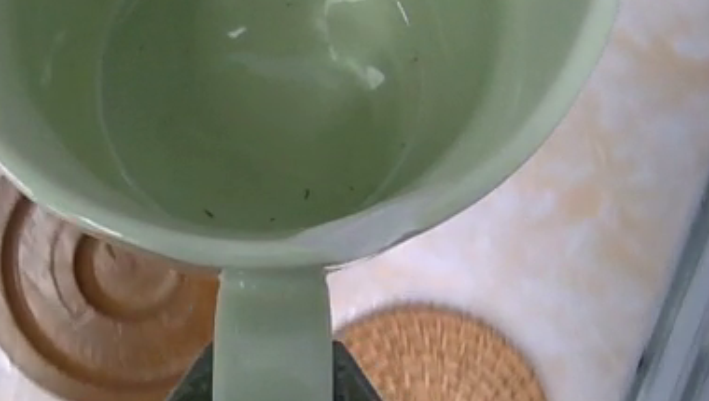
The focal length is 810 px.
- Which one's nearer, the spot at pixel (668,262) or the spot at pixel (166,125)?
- the spot at pixel (166,125)
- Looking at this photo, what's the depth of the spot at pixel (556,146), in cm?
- 30.4 centimeters
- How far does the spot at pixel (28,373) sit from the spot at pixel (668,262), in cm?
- 24.1 centimeters
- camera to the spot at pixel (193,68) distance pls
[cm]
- 15.3 centimeters
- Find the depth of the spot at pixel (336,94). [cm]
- 15.4 centimeters
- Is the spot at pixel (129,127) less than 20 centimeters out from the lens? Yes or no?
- yes
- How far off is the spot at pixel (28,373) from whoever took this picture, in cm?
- 28.2 centimeters
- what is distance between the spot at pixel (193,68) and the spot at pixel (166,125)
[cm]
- 1.2 centimeters
